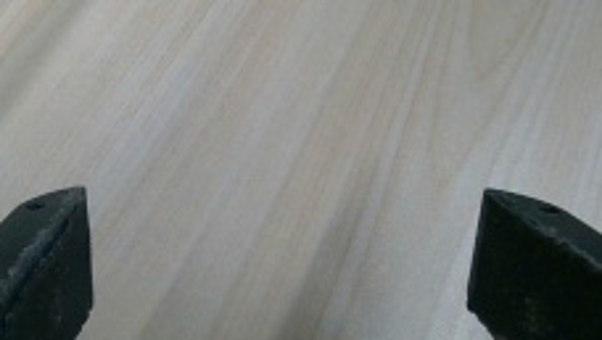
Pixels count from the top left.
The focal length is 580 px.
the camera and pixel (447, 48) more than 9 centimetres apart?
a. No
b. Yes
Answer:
b.
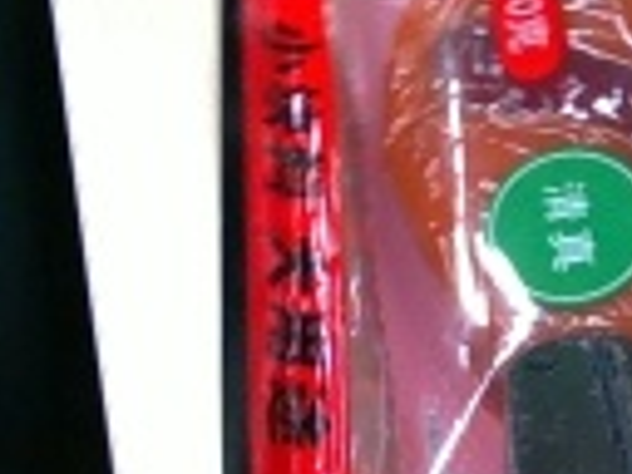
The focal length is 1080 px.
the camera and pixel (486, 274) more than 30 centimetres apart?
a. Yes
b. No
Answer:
b.
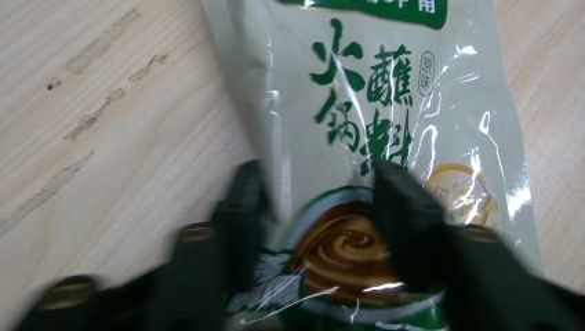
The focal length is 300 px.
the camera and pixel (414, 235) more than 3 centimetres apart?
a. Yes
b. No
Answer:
a.
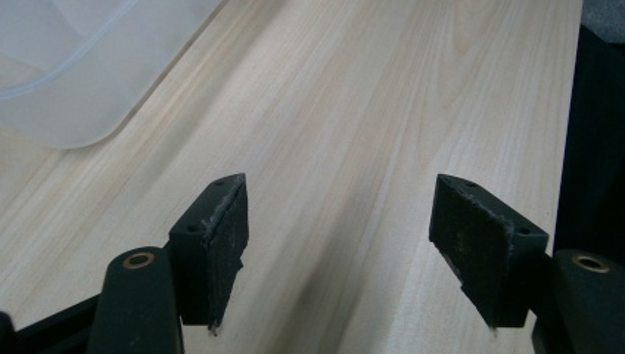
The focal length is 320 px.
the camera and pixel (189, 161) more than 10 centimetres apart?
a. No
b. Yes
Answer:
b.
